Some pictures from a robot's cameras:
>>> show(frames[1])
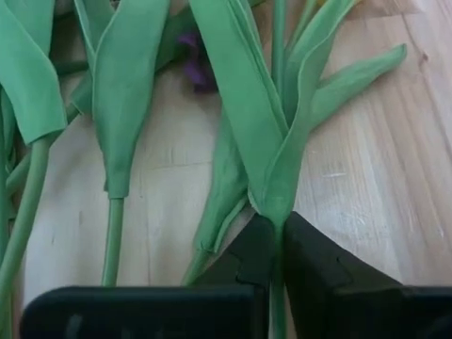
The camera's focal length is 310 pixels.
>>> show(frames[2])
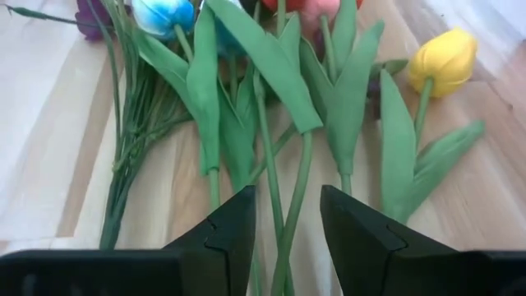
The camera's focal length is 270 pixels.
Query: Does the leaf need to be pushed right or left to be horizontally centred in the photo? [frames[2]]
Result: left
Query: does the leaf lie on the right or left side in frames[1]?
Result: left
